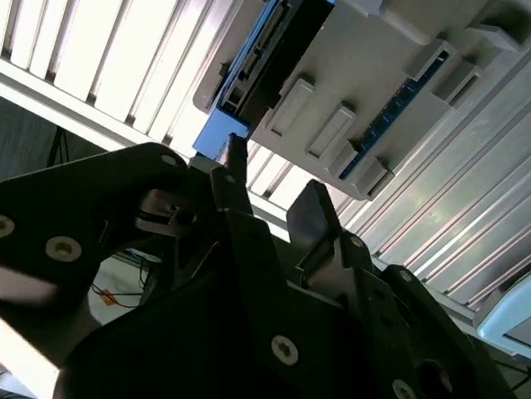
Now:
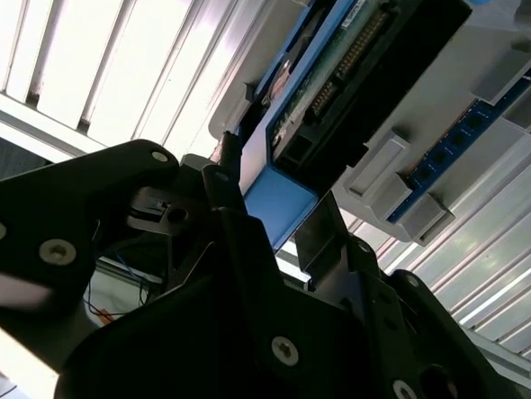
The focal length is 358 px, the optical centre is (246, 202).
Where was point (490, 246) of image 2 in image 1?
[433, 204]
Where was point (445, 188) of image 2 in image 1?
[390, 153]
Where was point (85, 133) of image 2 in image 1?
[92, 105]
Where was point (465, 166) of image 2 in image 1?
[404, 133]
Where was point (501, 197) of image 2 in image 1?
[438, 162]
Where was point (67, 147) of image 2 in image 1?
[77, 116]
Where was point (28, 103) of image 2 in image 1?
[47, 79]
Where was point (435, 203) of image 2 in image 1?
[378, 164]
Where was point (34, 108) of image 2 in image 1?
[51, 84]
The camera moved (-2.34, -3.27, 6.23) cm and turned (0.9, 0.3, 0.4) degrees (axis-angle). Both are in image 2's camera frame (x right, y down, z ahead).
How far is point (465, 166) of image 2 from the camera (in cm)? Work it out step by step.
Match in image 1: (404, 133)
Lens distortion: small
Corrected for the turn = (404, 133) rotated by (-0.9, -0.3, -0.4) degrees = (401, 138)
Disparity in x = 401 − 465 = -64 px
Pixels from centre = 401 − 246 = 155 px
Depth = (focal length × move right − pixels from centre × move ahead) / disparity = (358 × (-2.34) − 155 × 6.23) / (-64) = (-837.72 − 965.65) / (-64) = -1803.37 / (-64) = 28.2 cm
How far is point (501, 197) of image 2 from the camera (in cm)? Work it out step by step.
Match in image 1: (438, 162)
Lens distortion: small
Corrected for the turn = (438, 162) rotated by (-0.9, -0.3, -0.4) degrees = (435, 166)
Disparity in x = 435 − 501 = -66 px
Pixels from centre = 435 − 246 = 189 px
Depth = (focal length × move right − pixels from centre × move ahead) / disparity = (358 × (-2.34) − 189 × 6.23) / (-66) = (-837.72 − 1177.47) / (-66) = -2015.19 / (-66) = 30.5 cm
